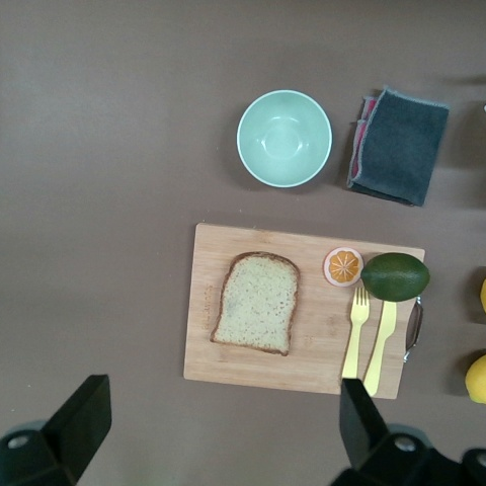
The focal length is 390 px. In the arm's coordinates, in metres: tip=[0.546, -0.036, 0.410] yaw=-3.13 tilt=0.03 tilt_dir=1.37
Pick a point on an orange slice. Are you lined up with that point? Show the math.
Orange slice: pixel (343, 262)
Where the gripper would land: (246, 246)
Gap right in the image ≈ 0.139 m
Gap up in the image ≈ -0.024 m
Image right, in the arm's axes = (cos(yaw), sin(yaw)) = (cos(-3.13), sin(-3.13)) = (-1.000, -0.012)
Image up, in the arm's axes = (-sin(yaw), cos(yaw)) = (0.012, -1.000)
Move = gap right × image right + gap up × image up = 0.139 × (-1.000, -0.012) + (-0.024) × (0.012, -1.000) = (-0.139, 0.022) m
Target = tip + move = (0.546, -0.036) + (-0.139, 0.022) = (0.407, -0.014) m
Length of the move = √((-0.139)² + 0.022²) = 0.141 m
Lined up (within 0.02 m)? 0.141 ≥ 0.02, so no
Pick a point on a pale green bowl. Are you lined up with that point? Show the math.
Pale green bowl: pixel (285, 137)
Where the gripper would land: (246, 246)
Gap right in the image ≈ 0.055 m
Gap up in the image ≈ 0.149 m
Image right, in the arm's axes = (cos(yaw), sin(yaw)) = (cos(-3.13), sin(-3.13)) = (-1.000, -0.012)
Image up, in the arm's axes = (-sin(yaw), cos(yaw)) = (0.012, -1.000)
Move = gap right × image right + gap up × image up = 0.055 × (-1.000, -0.012) + 0.149 × (0.012, -1.000) = (-0.053, -0.150) m
Target = tip + move = (0.546, -0.036) + (-0.053, -0.150) = (0.493, -0.186) m
Length of the move = √((-0.053)² + (-0.150)²) = 0.159 m
Lined up (within 0.02 m)? 0.159 ≥ 0.02, so no
